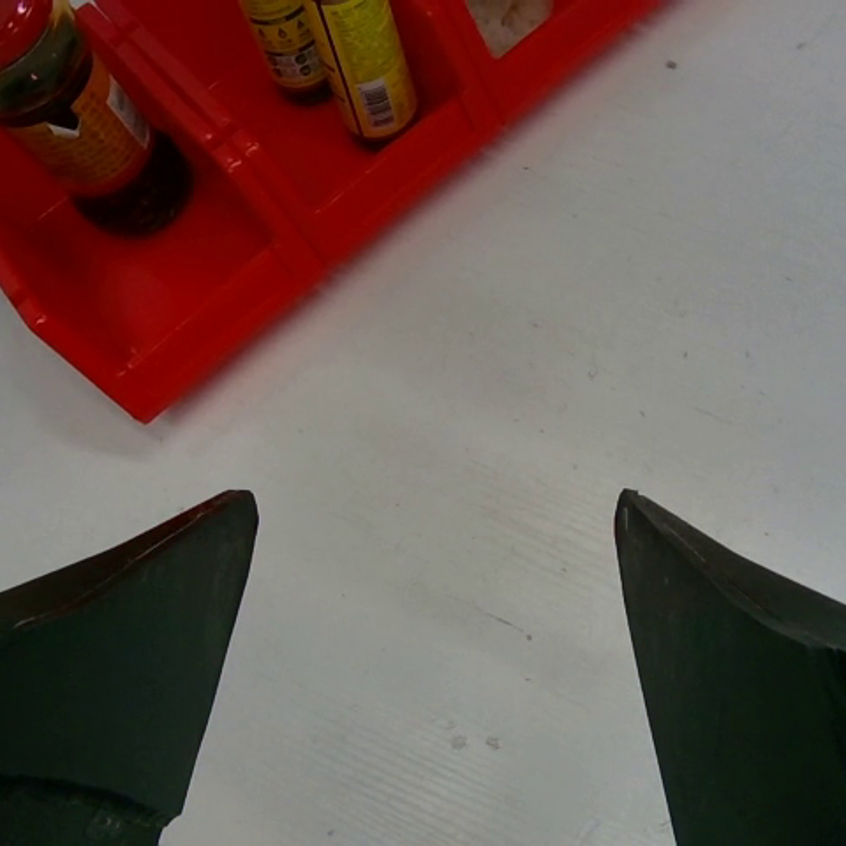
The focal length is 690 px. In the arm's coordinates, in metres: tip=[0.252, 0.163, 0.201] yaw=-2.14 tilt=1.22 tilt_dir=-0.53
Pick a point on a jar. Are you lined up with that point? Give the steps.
Jar: at (30, 97)
Going straight down, the gripper lands at: (492, 598)
Gap right in the image ~ -0.191 m
Gap up in the image ~ 0.200 m
Image right, in the arm's axes = (cos(yaw), sin(yaw)) = (cos(-2.14), sin(-2.14)) = (-0.539, -0.842)
Image up, in the arm's axes = (-sin(yaw), cos(yaw)) = (0.842, -0.539)
Move = gap right * image right + gap up * image up = -0.191 * (-0.539, -0.842) + 0.200 * (0.842, -0.539) = (0.271, 0.053) m
New position = tip + move = (0.252, 0.163) + (0.271, 0.053) = (0.523, 0.216) m
Distance to move = sqrt(0.271**2 + 0.053**2) = 0.276 m
Lined up (within 0.02 m)? 0.276 >= 0.02, so no
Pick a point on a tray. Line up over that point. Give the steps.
Tray: at (163, 300)
Going straight down, the gripper lands at: (492, 598)
Gap right in the image ~ -0.183 m
Gap up in the image ~ 0.161 m
Image right, in the arm's axes = (cos(yaw), sin(yaw)) = (cos(-2.14), sin(-2.14)) = (-0.539, -0.842)
Image up, in the arm's axes = (-sin(yaw), cos(yaw)) = (0.842, -0.539)
Move = gap right * image right + gap up * image up = -0.183 * (-0.539, -0.842) + 0.161 * (0.842, -0.539) = (0.234, 0.067) m
New position = tip + move = (0.252, 0.163) + (0.234, 0.067) = (0.486, 0.230) m
Distance to move = sqrt(0.234**2 + 0.067**2) = 0.243 m
Lined up to begin with (within 0.02 m)? 0.243 >= 0.02, so no
